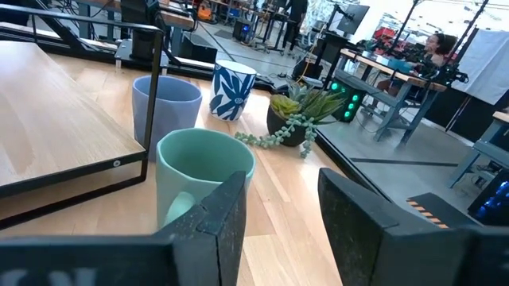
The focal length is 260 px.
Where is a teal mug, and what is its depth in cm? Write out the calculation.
Location: (202, 155)
Opposite edges: (156, 184), (243, 144)
Apparent size = √((243 - 156)² + (184 - 144)²) = 96 px
Physical size ≈ 9.2 cm
Depth = focal length · physical size / apparent size = 260 · 9.2 / 96 = 24.9 cm
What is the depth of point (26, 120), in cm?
27.3
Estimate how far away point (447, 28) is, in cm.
371.1
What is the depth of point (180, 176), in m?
0.19
